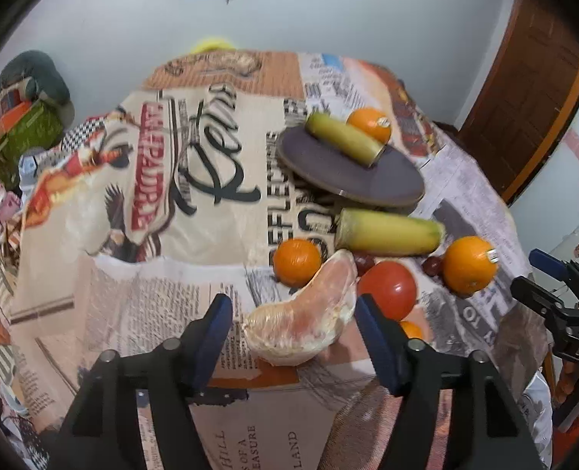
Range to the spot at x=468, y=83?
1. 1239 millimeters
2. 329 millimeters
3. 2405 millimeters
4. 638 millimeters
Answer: 1.
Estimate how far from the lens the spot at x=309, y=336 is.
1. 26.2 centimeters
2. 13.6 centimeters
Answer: 2.
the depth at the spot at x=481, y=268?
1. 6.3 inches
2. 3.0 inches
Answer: 1.
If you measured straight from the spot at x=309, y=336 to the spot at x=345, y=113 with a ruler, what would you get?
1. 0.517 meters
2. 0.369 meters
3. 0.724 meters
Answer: 2.
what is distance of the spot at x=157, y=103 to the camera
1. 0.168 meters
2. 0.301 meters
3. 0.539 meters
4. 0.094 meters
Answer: 2.
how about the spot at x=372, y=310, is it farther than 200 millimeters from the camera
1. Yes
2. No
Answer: 2.
